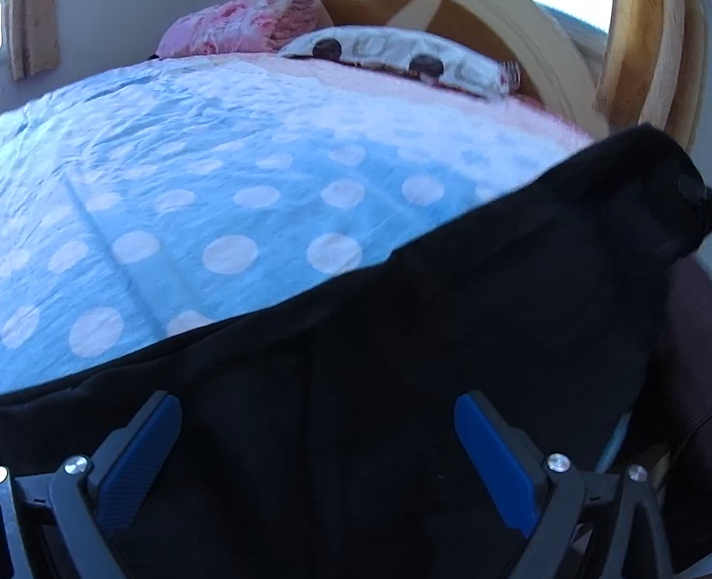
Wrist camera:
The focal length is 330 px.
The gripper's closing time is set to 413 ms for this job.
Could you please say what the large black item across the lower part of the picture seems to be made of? It seems to be made of fabric.
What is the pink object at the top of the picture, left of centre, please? It looks like a pillow.
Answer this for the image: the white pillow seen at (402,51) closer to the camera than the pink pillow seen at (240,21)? Yes
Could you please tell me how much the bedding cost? Sorry, the photo can't show that.
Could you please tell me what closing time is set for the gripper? The gripper's closing time is set to 413 ms.
